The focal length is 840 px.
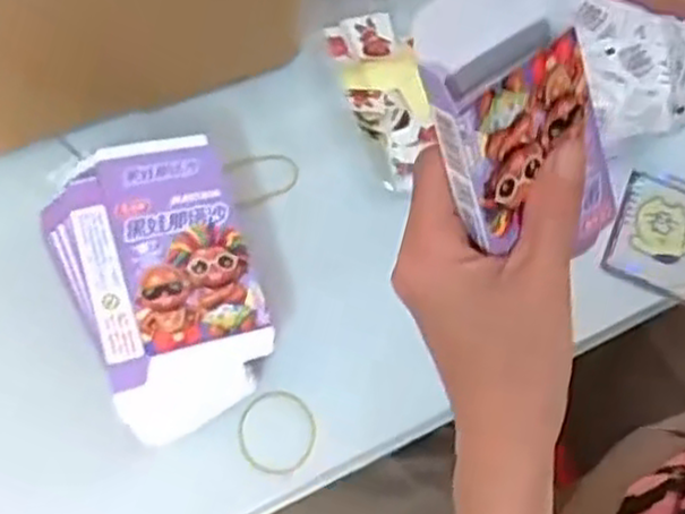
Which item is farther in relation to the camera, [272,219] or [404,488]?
[404,488]

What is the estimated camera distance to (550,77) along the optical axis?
0.309 metres

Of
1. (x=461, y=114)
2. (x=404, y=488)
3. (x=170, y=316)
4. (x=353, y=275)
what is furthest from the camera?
(x=404, y=488)

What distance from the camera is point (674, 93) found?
53.1cm

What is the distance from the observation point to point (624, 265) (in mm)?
515

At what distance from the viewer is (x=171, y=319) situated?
0.431 meters

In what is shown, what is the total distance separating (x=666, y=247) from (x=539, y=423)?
0.856 feet

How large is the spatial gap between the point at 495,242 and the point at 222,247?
18.3cm

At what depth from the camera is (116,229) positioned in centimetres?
44.4

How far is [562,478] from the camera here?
57.6cm

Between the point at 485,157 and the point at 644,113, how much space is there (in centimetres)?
27.2

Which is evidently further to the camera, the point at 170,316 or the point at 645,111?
the point at 645,111

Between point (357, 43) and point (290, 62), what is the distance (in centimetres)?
5.0

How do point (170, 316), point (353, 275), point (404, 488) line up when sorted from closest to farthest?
1. point (170, 316)
2. point (353, 275)
3. point (404, 488)

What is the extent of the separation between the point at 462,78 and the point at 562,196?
57 millimetres

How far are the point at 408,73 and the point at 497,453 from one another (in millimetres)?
318

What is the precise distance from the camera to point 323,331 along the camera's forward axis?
505mm

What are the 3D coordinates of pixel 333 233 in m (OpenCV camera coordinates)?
(-0.005, -0.014, 0.509)

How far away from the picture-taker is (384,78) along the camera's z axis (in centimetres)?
55.2

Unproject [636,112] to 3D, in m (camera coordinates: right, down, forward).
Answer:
(0.188, -0.092, 0.530)

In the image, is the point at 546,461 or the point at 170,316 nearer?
the point at 546,461

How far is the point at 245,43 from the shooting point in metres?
0.528

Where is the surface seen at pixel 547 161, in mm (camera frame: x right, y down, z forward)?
(78, -37, 318)
